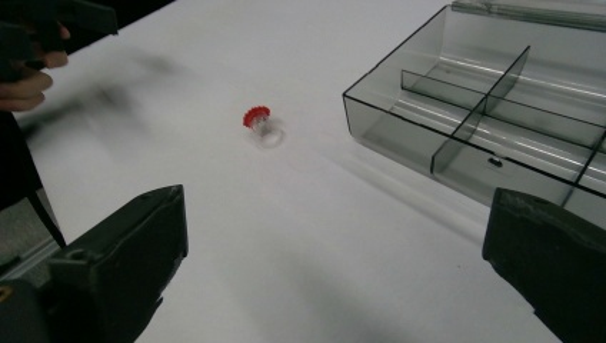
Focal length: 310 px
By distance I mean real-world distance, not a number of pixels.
how far apart the point at 490,255 and the point at 395,133
Tell me briefly. My estimate is 0.102m.
how far apart the point at 25,56 and the point at 439,116
Tell me briefly. My estimate is 0.303m.
how far apart the point at 119,146 and the point at 255,312
Tell me briefly. My estimate is 0.221m.
distance camera the point at 395,133
Tell me briefly. That's 0.177m.
Taking 0.37m as the threshold, is the point at 439,116 beyond it from the camera? Return a boolean. False
Compare the point at 490,255 with the point at 255,312: which one is closer to the camera? Tell me briefly. The point at 490,255, it seems.
The point at 25,56 closer than the point at 119,146? Return a boolean. True
